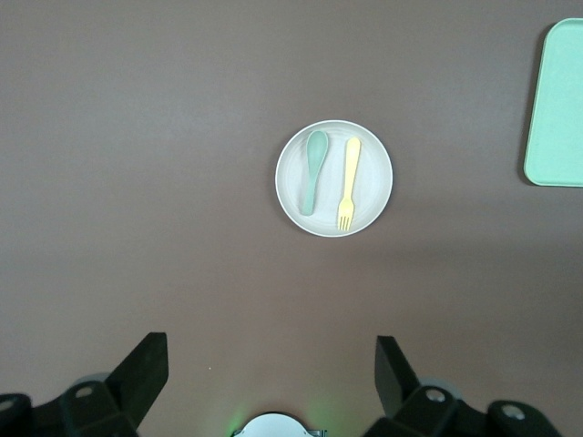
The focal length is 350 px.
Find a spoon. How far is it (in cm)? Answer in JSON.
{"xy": [316, 147], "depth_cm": 60.7}
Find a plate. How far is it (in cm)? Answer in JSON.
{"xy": [373, 182], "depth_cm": 62.1}
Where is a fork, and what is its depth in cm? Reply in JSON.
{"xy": [352, 146], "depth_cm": 60.5}
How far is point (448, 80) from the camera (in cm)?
59.1
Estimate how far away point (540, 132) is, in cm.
60.0
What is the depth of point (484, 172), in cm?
61.7
